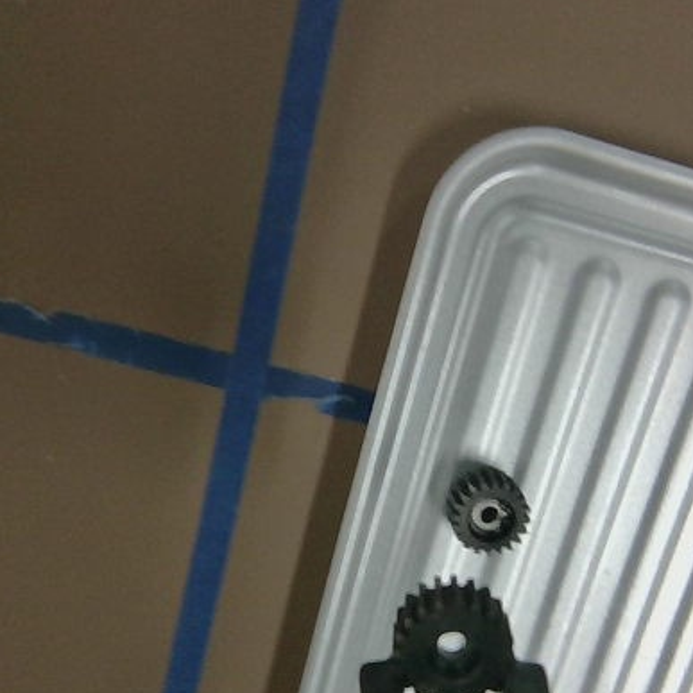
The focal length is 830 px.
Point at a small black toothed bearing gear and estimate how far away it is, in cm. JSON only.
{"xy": [487, 513], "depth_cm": 22.1}
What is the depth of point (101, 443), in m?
0.223
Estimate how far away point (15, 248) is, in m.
0.210
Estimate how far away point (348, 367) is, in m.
0.221
